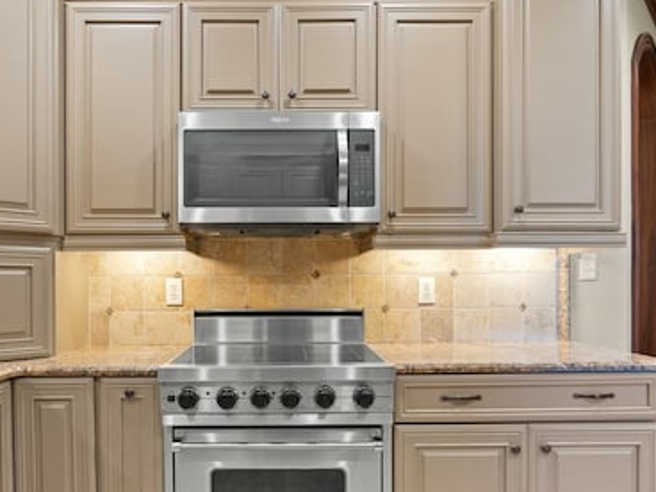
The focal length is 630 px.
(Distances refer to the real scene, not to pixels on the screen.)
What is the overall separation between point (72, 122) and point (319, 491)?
5.49ft

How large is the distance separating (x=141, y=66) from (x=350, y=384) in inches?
57.9

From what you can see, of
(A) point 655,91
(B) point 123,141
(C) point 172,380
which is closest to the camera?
(C) point 172,380

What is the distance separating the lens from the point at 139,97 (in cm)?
246

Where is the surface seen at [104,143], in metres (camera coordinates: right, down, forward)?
(-0.88, -0.40, 2.44)

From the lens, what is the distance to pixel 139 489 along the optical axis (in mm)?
2070

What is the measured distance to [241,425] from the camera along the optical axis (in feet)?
6.85

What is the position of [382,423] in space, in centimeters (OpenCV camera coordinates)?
(18, 61, 212)

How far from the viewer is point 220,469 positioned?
2.07 meters

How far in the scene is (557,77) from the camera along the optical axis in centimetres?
251

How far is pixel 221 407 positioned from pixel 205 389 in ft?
0.27

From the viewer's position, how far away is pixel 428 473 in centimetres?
213

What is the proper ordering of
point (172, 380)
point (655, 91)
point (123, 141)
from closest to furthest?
point (172, 380) < point (123, 141) < point (655, 91)

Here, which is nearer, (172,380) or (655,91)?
(172,380)

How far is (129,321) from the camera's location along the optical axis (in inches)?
107

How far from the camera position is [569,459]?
217cm

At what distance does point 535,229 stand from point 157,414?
158cm

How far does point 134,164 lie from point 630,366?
1954 mm

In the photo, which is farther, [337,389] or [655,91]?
[655,91]

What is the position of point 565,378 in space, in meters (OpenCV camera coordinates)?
(0.81, 0.46, 2.18)

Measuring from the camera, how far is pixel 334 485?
211 cm

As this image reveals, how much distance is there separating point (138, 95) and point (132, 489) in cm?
148

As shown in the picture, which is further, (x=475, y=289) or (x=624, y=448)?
(x=475, y=289)
